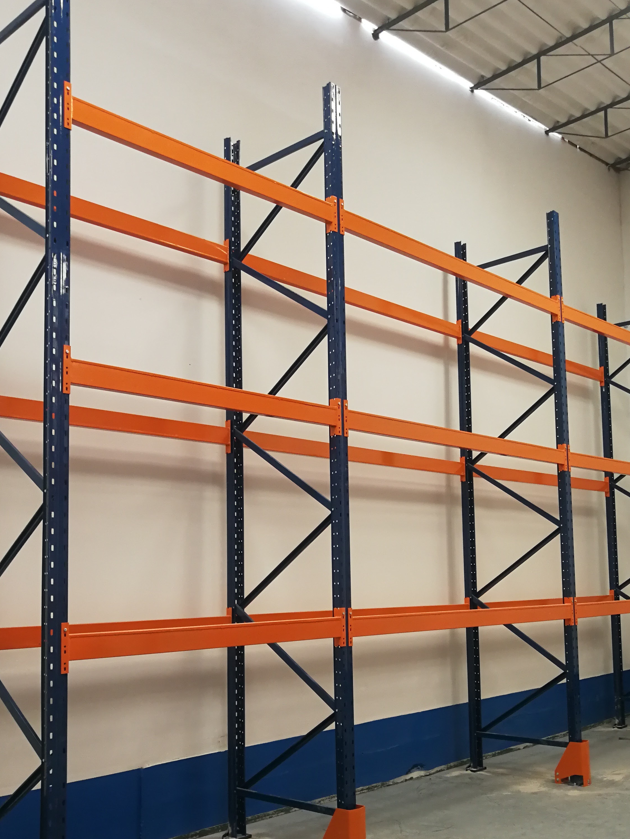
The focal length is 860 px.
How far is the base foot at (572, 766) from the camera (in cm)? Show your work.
Endpoints: (584, 740), (584, 785)
Real size ~ 37.1 cm
Size in pixels = 785 - 740 = 45 px
Depth = focal length * real size / size in pixels = 860 * 37.1 / 45 = 709.0 cm
